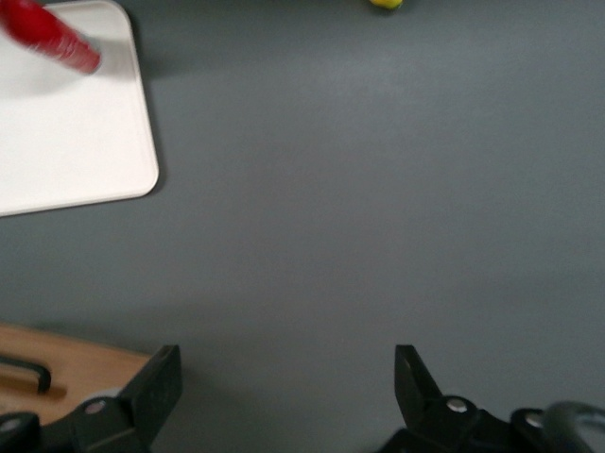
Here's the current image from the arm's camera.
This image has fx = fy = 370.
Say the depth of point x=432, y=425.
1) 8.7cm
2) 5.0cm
1

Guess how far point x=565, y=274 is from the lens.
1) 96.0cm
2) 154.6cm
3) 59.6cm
3

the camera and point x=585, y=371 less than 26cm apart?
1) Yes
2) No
2

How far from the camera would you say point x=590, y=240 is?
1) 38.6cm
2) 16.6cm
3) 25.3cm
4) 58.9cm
4

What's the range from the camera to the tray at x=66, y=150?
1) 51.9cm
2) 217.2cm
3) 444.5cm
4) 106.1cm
1

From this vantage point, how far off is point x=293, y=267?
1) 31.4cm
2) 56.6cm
2

